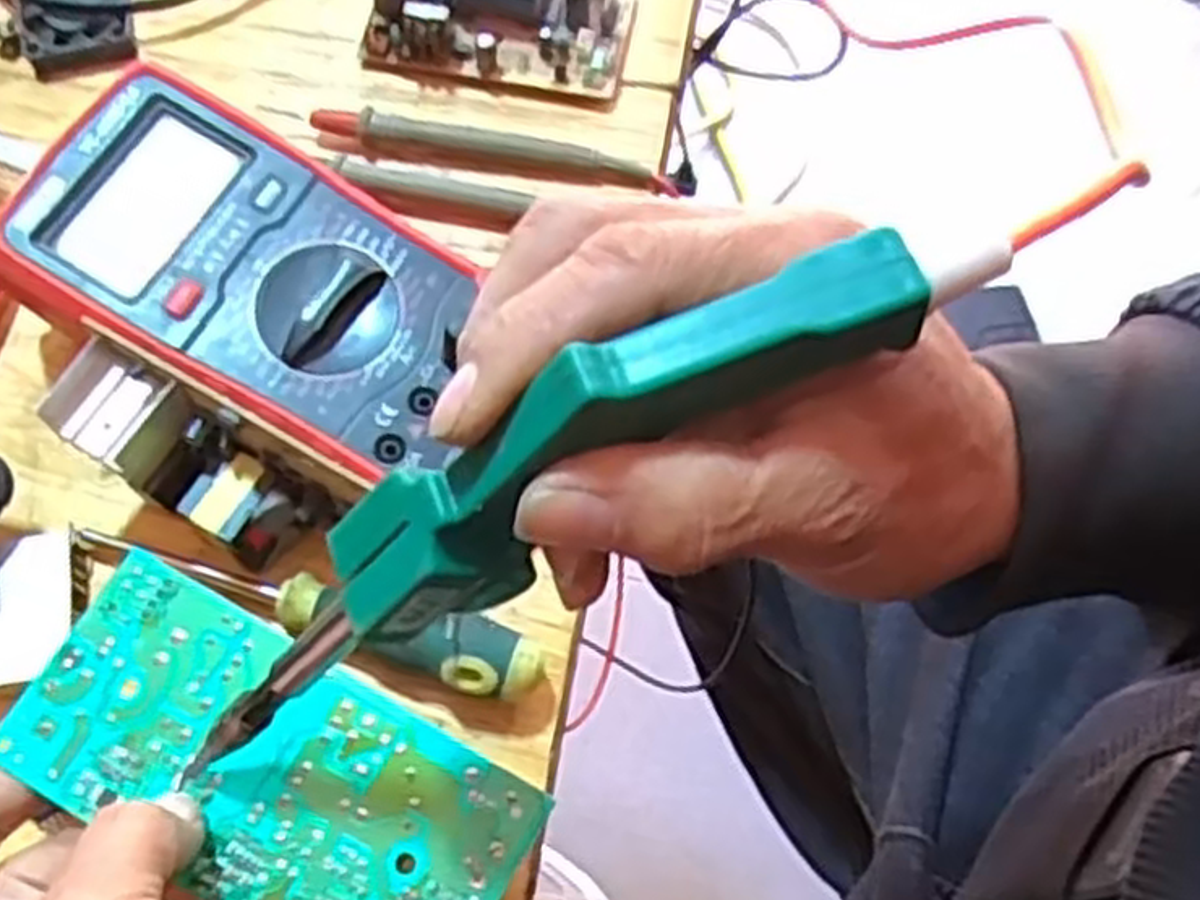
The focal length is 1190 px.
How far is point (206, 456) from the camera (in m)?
0.352
